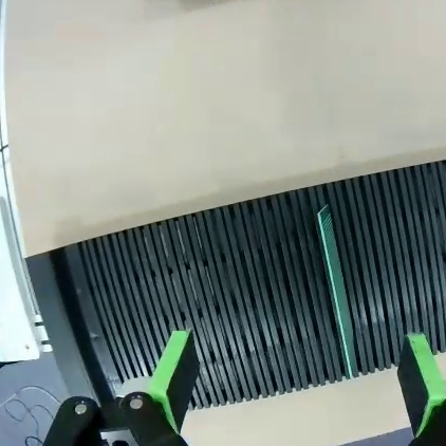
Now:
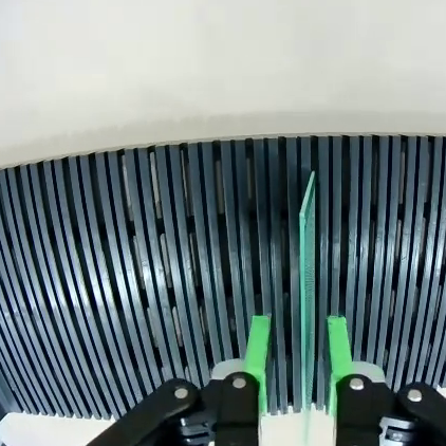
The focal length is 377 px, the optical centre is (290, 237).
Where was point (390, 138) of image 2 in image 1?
[369, 176]
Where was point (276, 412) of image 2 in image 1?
[332, 390]
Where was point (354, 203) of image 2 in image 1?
[354, 222]
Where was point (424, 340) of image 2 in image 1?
[430, 315]
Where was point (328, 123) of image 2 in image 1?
[327, 174]
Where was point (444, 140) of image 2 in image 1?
[404, 169]
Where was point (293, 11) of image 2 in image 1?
[293, 110]
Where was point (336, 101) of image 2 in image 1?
[331, 162]
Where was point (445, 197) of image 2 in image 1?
[414, 206]
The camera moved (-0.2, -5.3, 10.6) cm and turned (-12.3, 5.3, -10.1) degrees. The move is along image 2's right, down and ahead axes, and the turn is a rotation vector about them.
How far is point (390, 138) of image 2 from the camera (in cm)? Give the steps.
In image 1: (369, 176)
Lens distortion: too large to triangulate
Depth by eye ≈ 18.7 cm
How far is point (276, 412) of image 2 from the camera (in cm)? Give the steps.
In image 1: (332, 390)
Lens distortion: too large to triangulate
Depth by eye ≈ 24.3 cm
